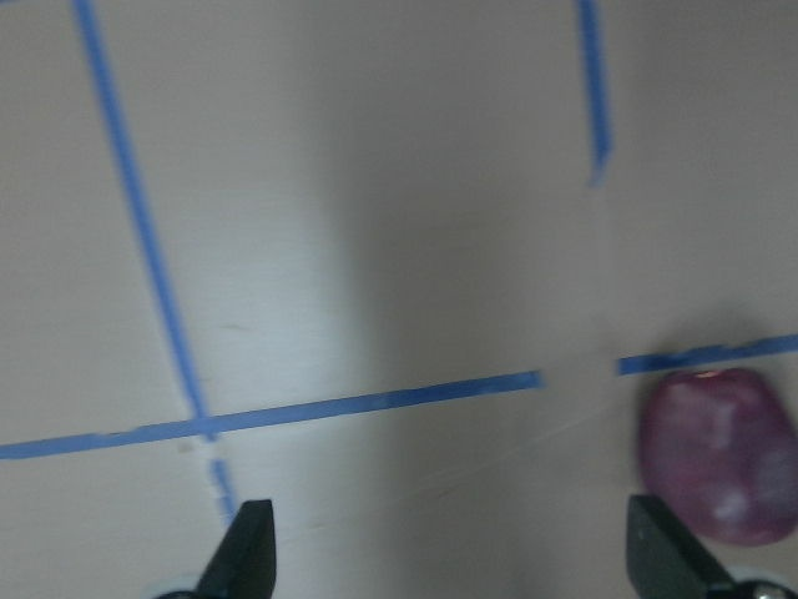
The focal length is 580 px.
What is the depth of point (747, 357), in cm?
31.8
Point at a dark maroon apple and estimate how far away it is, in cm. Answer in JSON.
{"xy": [716, 442], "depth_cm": 30.6}
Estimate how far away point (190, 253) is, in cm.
31.4
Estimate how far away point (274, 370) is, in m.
0.328
